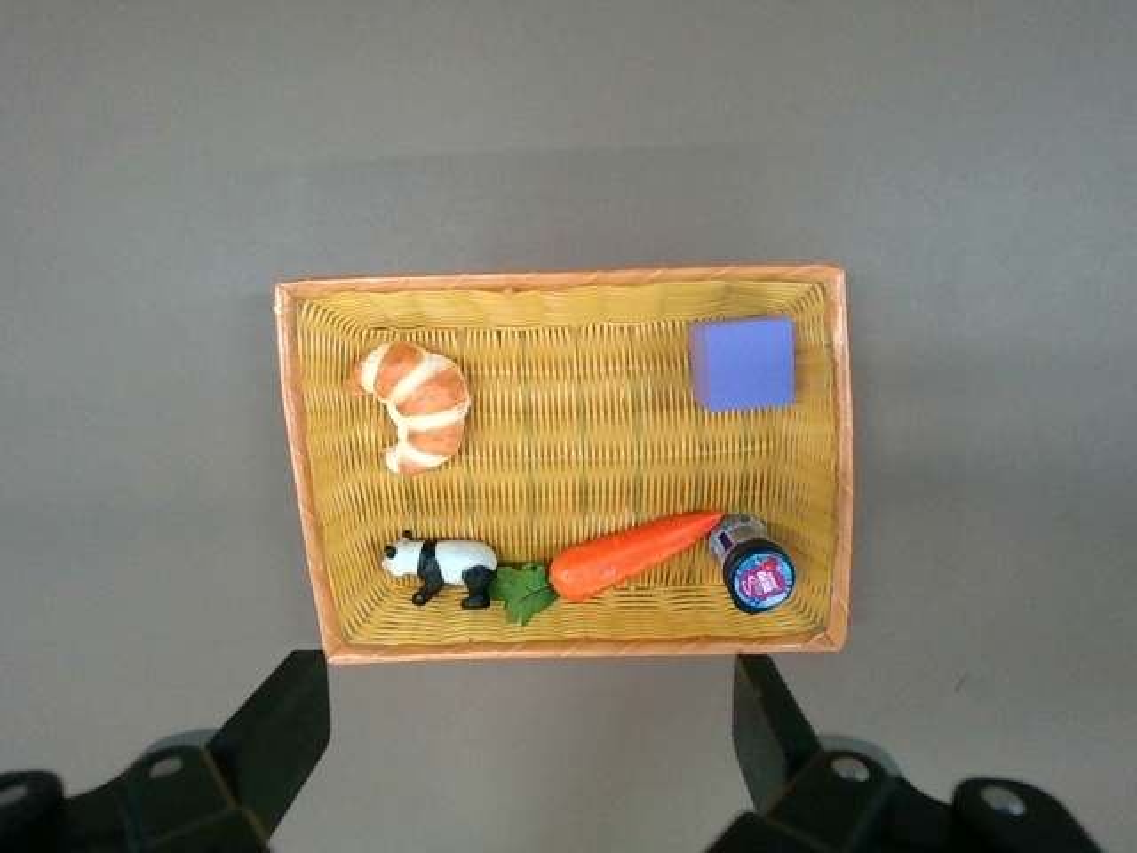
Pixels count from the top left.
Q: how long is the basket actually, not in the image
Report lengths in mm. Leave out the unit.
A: 397
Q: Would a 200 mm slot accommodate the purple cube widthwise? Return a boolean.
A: True
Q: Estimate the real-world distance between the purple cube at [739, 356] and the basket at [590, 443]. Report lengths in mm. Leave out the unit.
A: 140
